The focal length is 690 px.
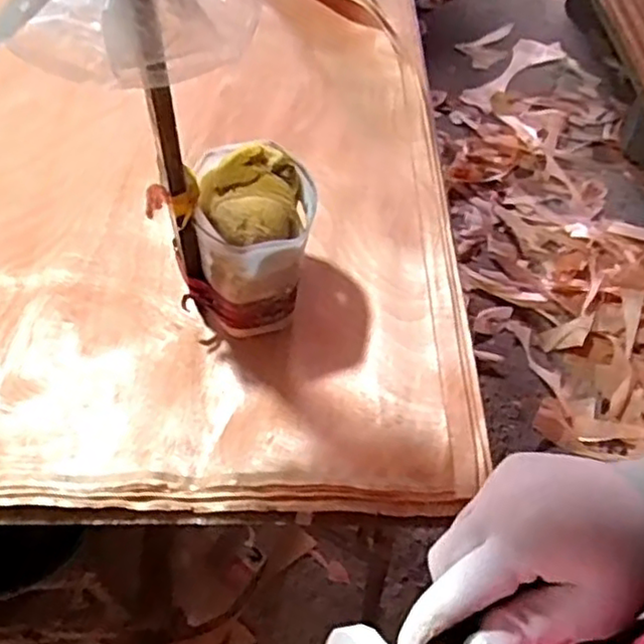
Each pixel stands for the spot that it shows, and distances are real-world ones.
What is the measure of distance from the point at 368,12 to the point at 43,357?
24.91 inches

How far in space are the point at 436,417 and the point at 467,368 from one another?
0.07m

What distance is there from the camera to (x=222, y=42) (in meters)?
0.42

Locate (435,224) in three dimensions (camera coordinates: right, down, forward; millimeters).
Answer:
(129, -111, 785)

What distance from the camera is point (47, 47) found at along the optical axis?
1.317 feet

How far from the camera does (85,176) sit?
79.3 centimetres

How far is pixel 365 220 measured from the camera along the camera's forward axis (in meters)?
0.78

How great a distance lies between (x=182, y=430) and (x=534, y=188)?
1.57 metres

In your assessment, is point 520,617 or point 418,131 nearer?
point 520,617

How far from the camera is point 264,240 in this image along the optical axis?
0.58 meters

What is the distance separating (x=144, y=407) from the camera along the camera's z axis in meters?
0.63

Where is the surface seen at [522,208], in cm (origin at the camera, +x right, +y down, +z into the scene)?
(54.8, -30.9, 188.0)

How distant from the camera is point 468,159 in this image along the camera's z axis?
1982mm

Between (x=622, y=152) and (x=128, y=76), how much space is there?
190.1cm

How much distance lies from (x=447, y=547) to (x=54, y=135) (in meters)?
0.72

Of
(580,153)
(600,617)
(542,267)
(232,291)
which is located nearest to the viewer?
(600,617)

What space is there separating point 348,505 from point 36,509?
0.850 feet

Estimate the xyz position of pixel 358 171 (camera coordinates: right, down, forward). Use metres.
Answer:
(0.044, -0.179, 0.819)

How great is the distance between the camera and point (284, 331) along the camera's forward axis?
0.69 metres

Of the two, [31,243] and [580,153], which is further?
[580,153]

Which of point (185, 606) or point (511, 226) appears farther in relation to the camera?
point (511, 226)

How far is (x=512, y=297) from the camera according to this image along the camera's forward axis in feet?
5.60

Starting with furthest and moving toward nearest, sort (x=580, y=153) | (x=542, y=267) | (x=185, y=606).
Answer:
(x=580, y=153) → (x=542, y=267) → (x=185, y=606)
